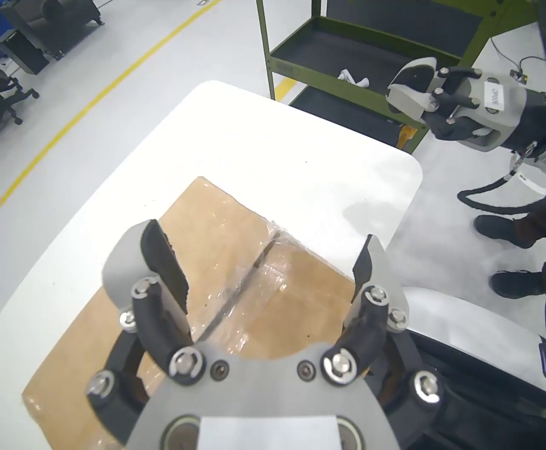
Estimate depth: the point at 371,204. 0.366 meters.
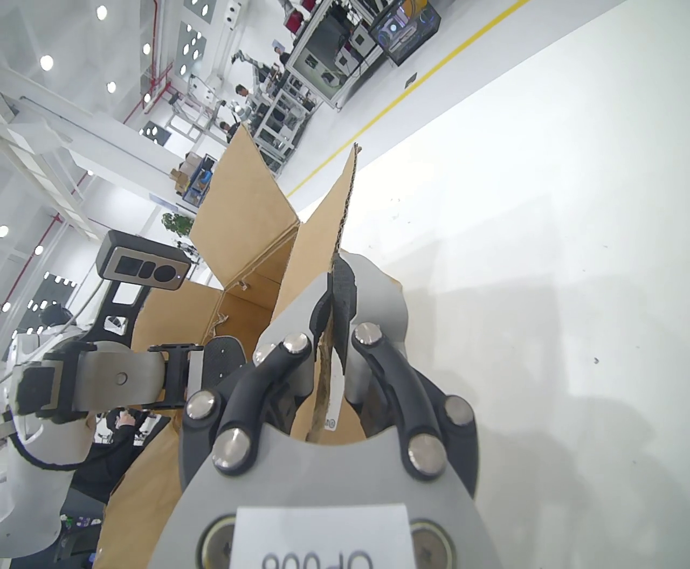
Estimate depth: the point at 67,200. 4.239 meters.
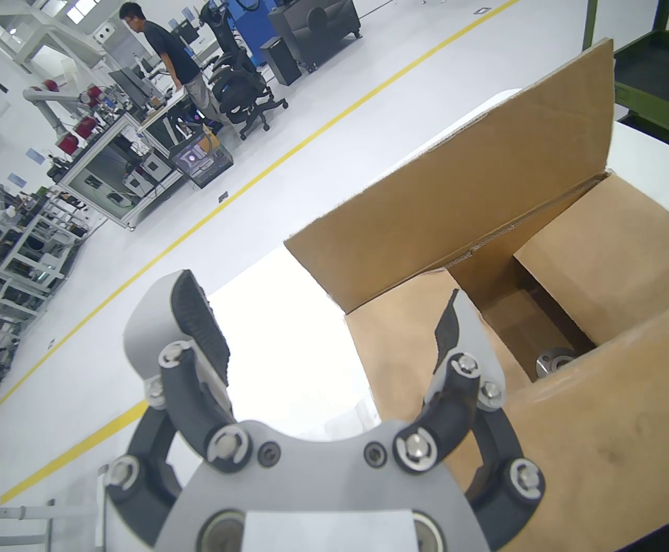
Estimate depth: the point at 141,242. 2.726 meters.
